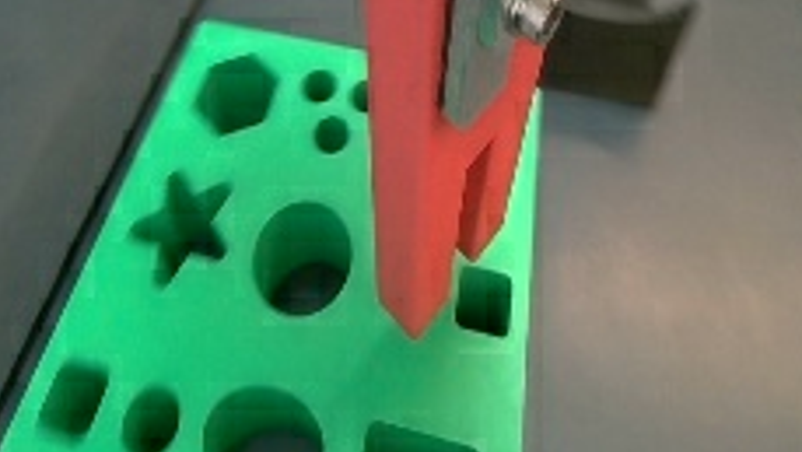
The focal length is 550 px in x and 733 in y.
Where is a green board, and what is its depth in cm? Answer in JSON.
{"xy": [222, 376], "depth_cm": 26.2}
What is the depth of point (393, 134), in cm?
15.7
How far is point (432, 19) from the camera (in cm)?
12.1
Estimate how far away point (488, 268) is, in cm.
28.9
